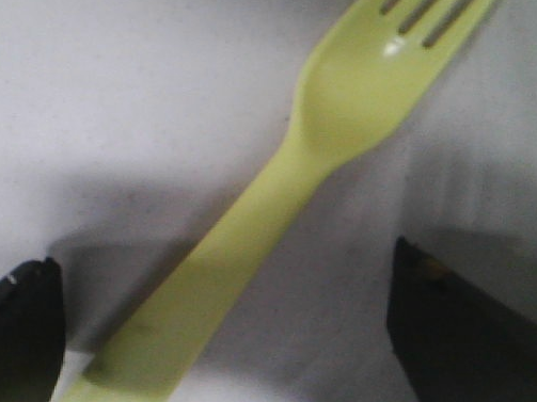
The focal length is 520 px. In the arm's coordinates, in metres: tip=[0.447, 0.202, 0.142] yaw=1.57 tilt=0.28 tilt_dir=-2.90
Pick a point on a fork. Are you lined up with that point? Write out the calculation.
Fork: at (372, 67)
Going straight down, the gripper lands at: (227, 293)
Offset right in the picture ~ 0.032 m
Offset up in the picture ~ 0.049 m
Picture right, in the arm's axes = (cos(yaw), sin(yaw)) = (cos(1.57), sin(1.57)) = (0.001, 1.000)
Picture up, in the arm's axes = (-sin(yaw), cos(yaw)) = (-1.000, 0.001)
Move = offset right * picture right + offset up * picture up = 0.032 * (0.001, 1.000) + 0.049 * (-1.000, 0.001) = (-0.049, 0.032) m
New position = tip + move = (0.447, 0.202) + (-0.049, 0.032) = (0.398, 0.234) m
Length of the move = sqrt((-0.049)**2 + 0.032**2) = 0.059 m
Lined up (within 0.02 m)? 0.059 >= 0.02, so no
